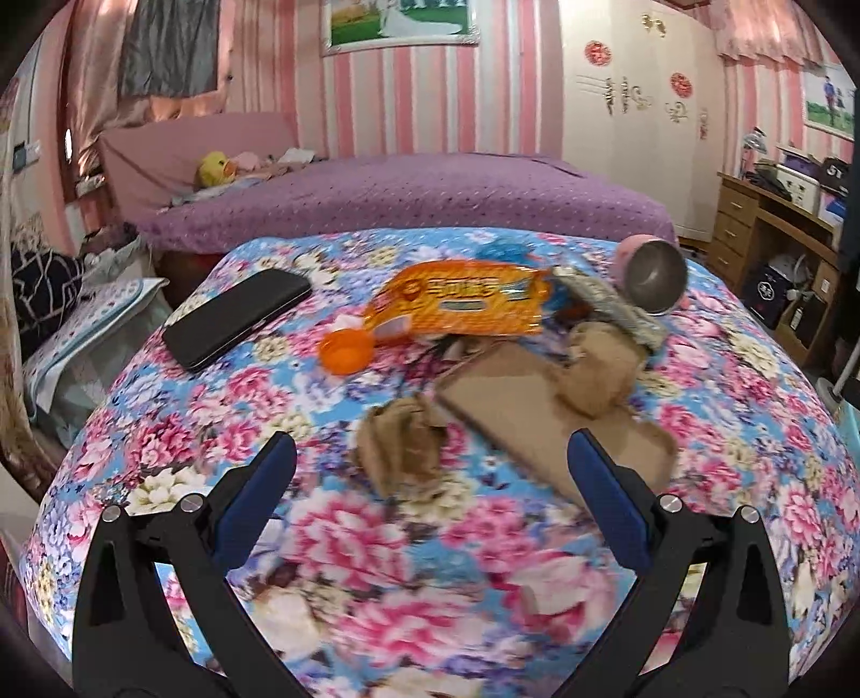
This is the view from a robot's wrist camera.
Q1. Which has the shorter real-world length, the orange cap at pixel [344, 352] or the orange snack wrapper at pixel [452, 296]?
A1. The orange cap.

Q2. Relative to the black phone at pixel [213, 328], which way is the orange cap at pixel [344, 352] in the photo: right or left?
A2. Right.

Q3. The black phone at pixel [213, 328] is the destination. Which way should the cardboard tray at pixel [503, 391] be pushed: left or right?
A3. Left.

